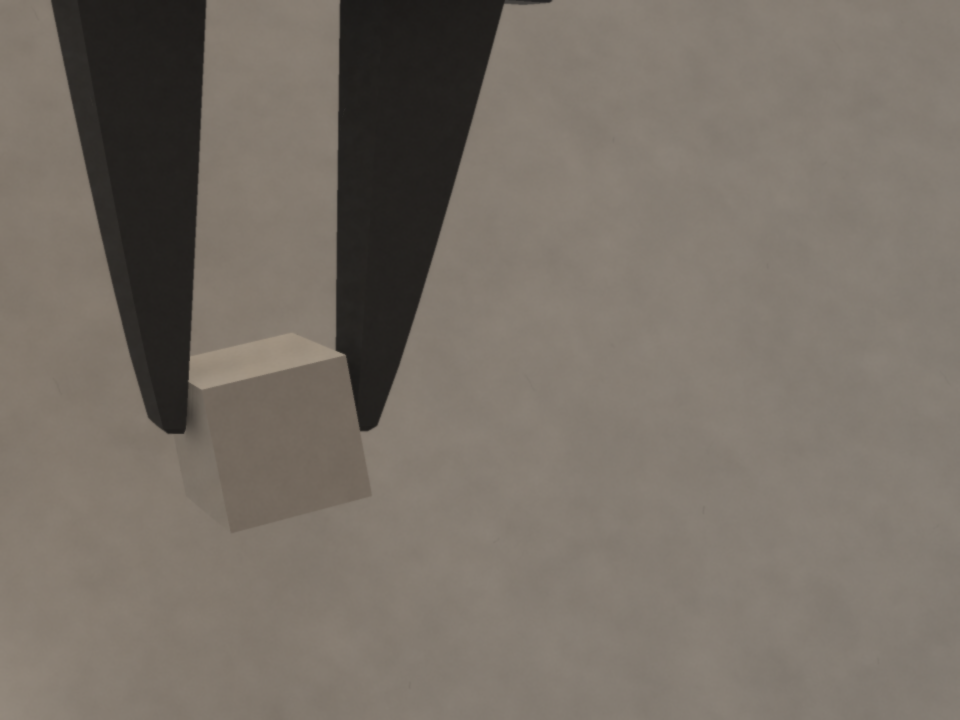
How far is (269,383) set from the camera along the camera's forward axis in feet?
1.092

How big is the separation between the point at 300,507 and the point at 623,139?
129.5 cm

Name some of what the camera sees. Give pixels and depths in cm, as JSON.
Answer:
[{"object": "block", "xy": [271, 433], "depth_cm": 33.4}]

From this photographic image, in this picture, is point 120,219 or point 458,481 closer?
point 120,219

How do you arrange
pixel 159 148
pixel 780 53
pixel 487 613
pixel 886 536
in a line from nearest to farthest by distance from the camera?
pixel 159 148
pixel 487 613
pixel 886 536
pixel 780 53

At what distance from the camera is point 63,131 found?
1.486 metres

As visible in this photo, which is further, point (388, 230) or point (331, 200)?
point (331, 200)

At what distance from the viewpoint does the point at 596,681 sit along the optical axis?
1.344 metres

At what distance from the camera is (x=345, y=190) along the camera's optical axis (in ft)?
1.165

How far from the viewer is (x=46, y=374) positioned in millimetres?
1373

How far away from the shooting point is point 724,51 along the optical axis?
1.689 m

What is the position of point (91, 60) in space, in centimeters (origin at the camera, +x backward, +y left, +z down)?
(-32.1, 6.0, -4.6)

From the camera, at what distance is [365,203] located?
34.5 centimetres

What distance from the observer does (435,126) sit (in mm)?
343

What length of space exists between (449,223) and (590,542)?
0.273 m

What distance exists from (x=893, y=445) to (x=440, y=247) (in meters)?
0.360

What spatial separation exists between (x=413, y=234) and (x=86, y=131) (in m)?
0.056

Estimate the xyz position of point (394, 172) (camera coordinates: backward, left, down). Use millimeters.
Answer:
(-342, 14, -31)
